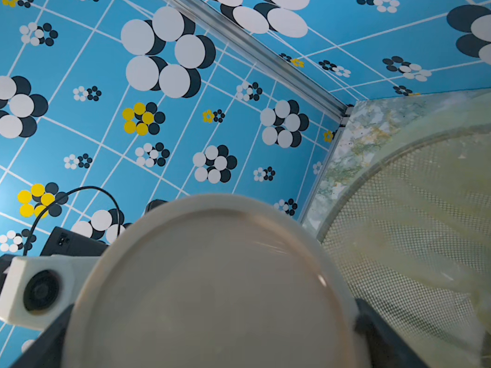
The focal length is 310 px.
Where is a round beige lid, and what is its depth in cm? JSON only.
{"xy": [202, 328], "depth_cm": 8.4}
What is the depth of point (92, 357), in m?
0.079
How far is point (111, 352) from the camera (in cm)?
8.1
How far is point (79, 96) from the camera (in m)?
0.735
